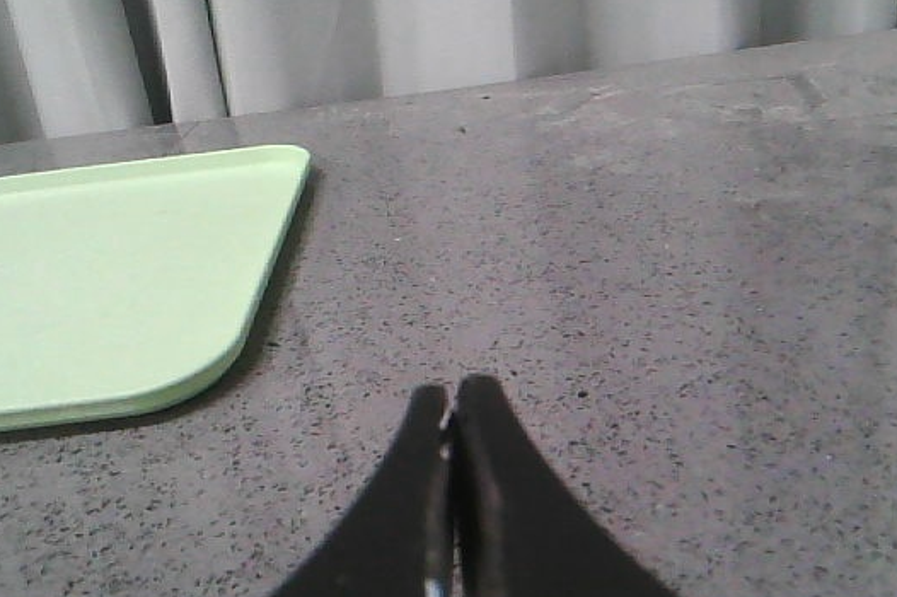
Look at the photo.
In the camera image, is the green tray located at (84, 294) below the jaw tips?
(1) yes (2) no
2
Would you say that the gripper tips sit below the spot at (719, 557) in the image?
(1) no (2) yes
1
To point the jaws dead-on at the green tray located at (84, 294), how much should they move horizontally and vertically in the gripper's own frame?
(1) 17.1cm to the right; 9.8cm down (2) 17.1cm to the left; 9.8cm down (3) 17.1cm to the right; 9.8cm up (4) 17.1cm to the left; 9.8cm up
2
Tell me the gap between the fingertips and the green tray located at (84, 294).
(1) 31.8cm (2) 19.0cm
1
